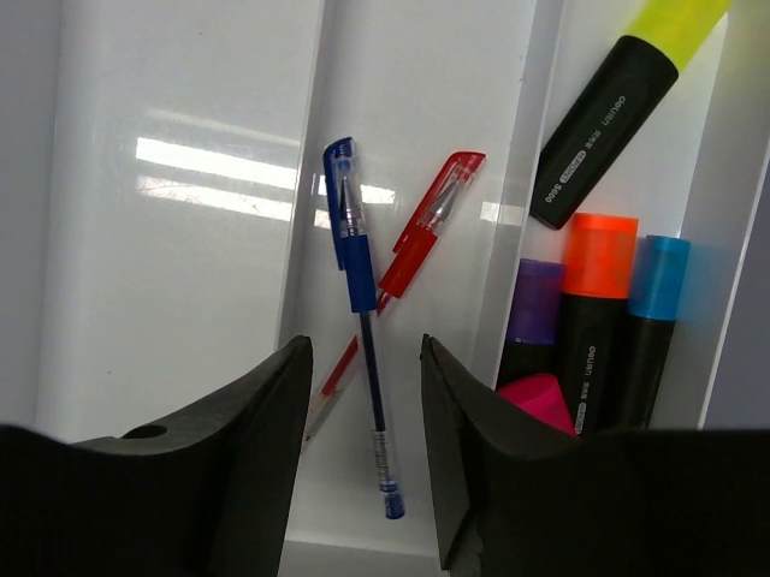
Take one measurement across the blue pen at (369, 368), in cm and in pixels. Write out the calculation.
True span ≈ 16.1 cm
Opposite edges: (336, 142), (392, 518)
Span in the image = √((392 − 336)² + (518 − 142)²) = 380 px
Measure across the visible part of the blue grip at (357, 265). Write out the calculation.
True span ≈ 3.0 cm
Opposite edges: (353, 236), (365, 310)
Span in the image = √((365 − 353)² + (310 − 236)²) = 75 px
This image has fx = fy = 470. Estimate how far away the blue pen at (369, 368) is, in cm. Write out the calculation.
Distance from the camera = focal length × true span / span in the image = 470 × 16.1 / 380 = 19.9 cm
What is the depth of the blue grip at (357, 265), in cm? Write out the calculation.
Distance from the camera = focal length × true span / span in the image = 470 × 3.0 / 75 = 18.8 cm
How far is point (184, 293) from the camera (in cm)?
19.3
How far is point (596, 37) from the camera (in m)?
0.184
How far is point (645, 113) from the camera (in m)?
0.178
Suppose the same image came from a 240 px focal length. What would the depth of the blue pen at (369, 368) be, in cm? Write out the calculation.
Distance from the camera = focal length × true span / span in the image = 240 × 16.1 / 380 = 10.2 cm
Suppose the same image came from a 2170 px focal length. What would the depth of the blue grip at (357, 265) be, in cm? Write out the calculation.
Distance from the camera = focal length × true span / span in the image = 2170 × 3.0 / 75 = 86.8 cm
